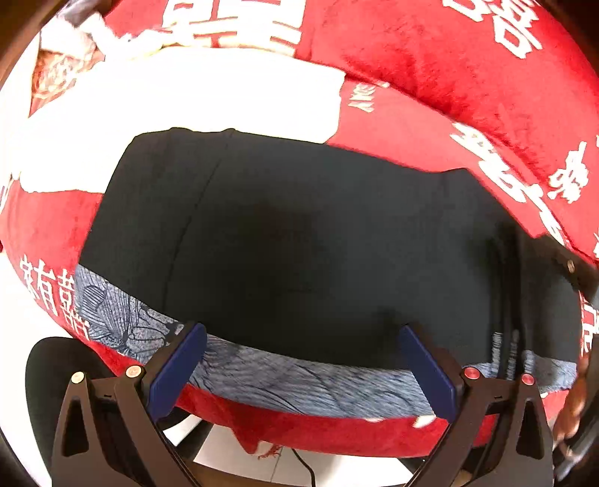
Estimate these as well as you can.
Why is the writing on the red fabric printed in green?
The writing on the red fabric is actually white, not green.
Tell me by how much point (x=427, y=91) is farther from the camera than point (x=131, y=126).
10.4 cm
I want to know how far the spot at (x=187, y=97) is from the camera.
21.6 cm
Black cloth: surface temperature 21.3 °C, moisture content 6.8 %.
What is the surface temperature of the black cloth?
21.3 °C
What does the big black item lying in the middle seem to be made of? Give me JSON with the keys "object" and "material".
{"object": "black item", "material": "fabric"}
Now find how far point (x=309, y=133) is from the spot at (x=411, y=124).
16.9 cm
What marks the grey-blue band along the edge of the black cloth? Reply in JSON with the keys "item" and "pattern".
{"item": "grey-blue band", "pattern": "dark wavy lines"}
